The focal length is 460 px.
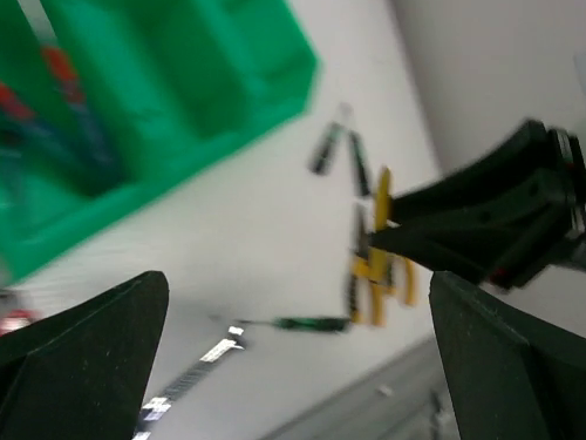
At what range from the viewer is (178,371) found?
1.237 ft

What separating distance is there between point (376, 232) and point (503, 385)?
222 mm

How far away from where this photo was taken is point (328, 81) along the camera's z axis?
650mm

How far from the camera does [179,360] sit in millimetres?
381

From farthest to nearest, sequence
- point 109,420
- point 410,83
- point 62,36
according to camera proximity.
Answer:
point 410,83
point 62,36
point 109,420

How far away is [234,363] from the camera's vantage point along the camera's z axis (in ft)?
1.364

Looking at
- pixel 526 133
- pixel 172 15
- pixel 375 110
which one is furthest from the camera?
pixel 375 110

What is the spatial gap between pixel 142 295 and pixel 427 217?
0.208 m

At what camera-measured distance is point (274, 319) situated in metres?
0.463

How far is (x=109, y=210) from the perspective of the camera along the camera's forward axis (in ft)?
1.090

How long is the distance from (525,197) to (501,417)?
182 mm

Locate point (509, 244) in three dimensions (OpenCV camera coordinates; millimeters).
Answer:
(129, 15, 266)

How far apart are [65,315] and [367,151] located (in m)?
0.599

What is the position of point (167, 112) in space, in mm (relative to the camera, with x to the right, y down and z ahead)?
(-118, -101, 437)

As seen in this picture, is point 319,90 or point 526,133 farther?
point 319,90

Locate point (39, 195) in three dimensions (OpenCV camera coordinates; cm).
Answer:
(-18.2, -1.8, 33.6)

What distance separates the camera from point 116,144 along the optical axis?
0.340 m

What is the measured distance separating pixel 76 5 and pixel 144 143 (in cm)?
10.0

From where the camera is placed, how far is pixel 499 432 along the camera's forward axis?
0.091 metres

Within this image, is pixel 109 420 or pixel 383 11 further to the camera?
pixel 383 11

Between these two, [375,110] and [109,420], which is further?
[375,110]

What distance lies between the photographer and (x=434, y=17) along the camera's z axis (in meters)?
0.862

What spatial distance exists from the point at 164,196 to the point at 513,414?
0.369 metres
